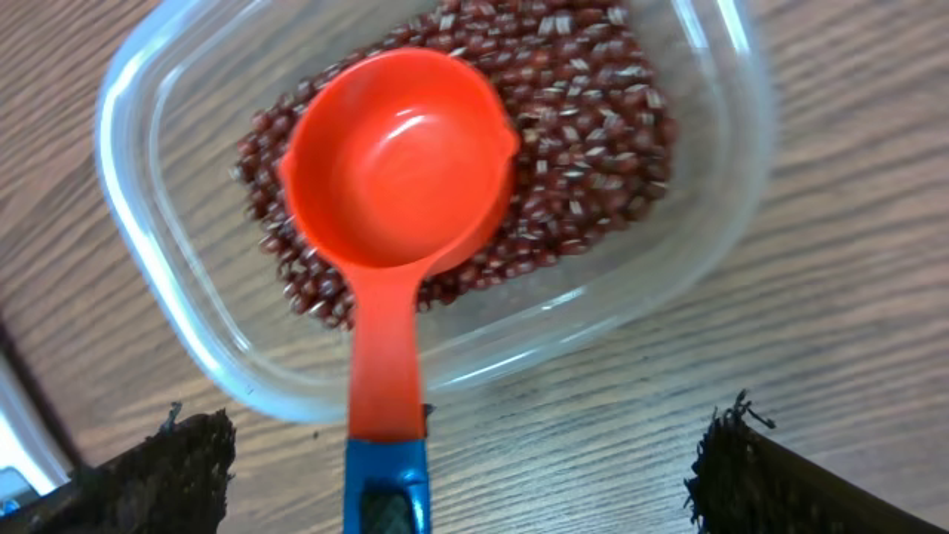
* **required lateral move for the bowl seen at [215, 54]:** left
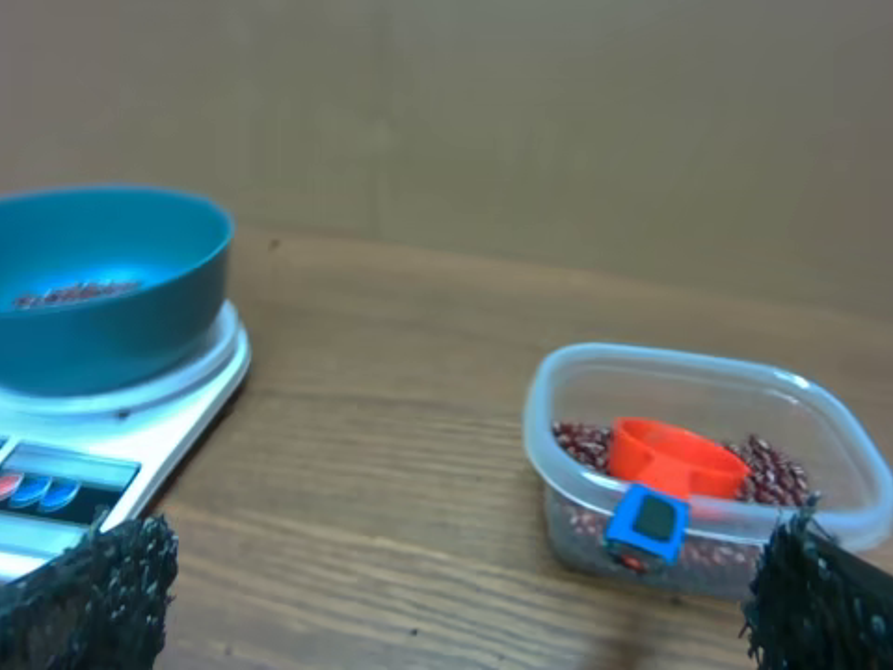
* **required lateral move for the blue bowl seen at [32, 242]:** left
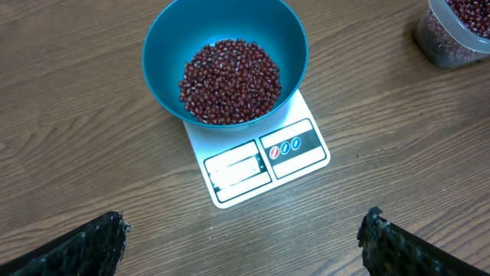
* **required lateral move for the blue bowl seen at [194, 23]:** left
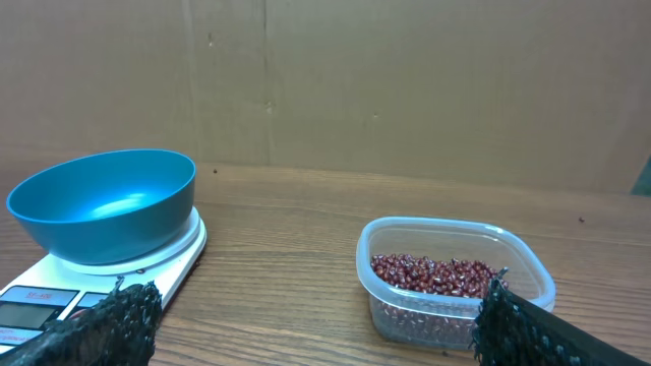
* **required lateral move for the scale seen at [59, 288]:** left
